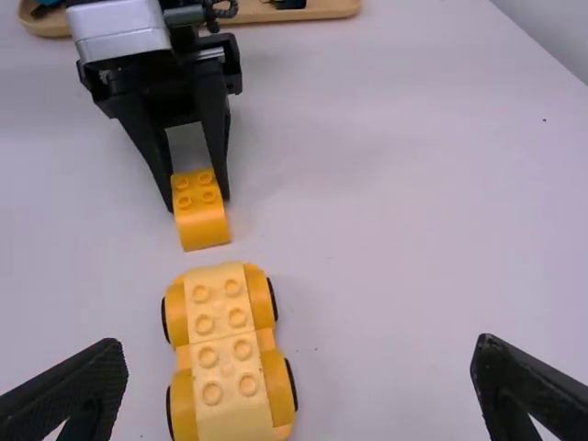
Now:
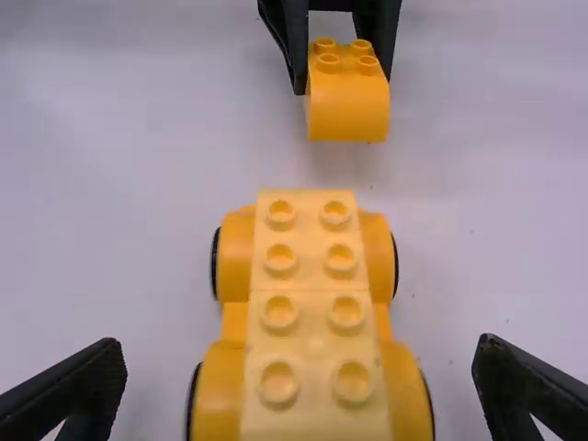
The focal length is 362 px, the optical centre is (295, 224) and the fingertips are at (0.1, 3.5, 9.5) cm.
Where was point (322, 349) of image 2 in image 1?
[231, 370]
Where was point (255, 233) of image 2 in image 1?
[186, 309]
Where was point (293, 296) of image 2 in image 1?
[213, 345]
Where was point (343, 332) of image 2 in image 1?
[241, 359]
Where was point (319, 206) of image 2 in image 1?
[221, 283]
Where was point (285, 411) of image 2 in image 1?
[217, 405]
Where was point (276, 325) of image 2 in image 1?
[205, 364]
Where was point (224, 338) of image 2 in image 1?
[180, 369]
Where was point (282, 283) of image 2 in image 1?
[206, 338]
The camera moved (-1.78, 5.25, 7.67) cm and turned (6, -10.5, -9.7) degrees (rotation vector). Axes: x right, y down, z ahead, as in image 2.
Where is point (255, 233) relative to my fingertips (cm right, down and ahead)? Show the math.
Match in image 1: (186, 309)
Lens distortion: small
With the camera's turn undone = (186, 309) rotated by (-6, 10.5, 9.7) degrees = (238, 332)
Shift in y = 332 - 233 = 99 px
Pixels from centre = 332 - 224 = 108 px
Depth = (focal length · move down - pixels from centre · move ahead) / shift = (362 · 5.25 - 108 · 7.67) / 99 = (1900.5 - 828.36) / 99 = 1072.14 / 99 = 10.8 cm
Right of the camera = (x - centre x) · depth / focal length = (255 - 295) · 10.8 / 362 = -1.2 cm
Down from the camera = (y - centre y) · depth / focal length = (233 - 224) · 10.8 / 362 = 0.3 cm
From the fingertips = (right, down, depth) - fingertips = (-1.2, 0.3, 10.8) - (0.1, 3.5, 9.5) = (-1.3, -3.2, 1.3) cm
Would the fingertips close on that exact spot? no
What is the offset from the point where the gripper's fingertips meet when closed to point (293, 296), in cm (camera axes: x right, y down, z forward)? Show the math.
Match in image 1: (213, 345)
Lens distortion: small
With the camera's turn undone = (213, 345) rotated by (-6, 10.5, 9.7) degrees = (256, 374)
Shift in y = 374 - 296 = 78 px
Pixels from centre = 374 - 224 = 150 px
Depth = (focal length · move down - pixels from centre · move ahead) / shift = (362 · 5.25 - 150 · 7.67) / 78 = (1900.5 - 1150.5) / 78 = 750 / 78 = 9.6 cm
Right of the camera = (x - centre x) · depth / focal length = (293 - 295) · 9.6 / 362 = -0.1 cm
Down from the camera = (y - centre y) · depth / focal length = (296 - 224) · 9.6 / 362 = 1.9 cm
From the fingertips = (right, down, depth) - fingertips = (-0.1, 1.9, 9.6) - (0.1, 3.5, 9.5) = (-0.2, -1.6, 0.1) cm
Would the fingertips close on that exact spot? maybe
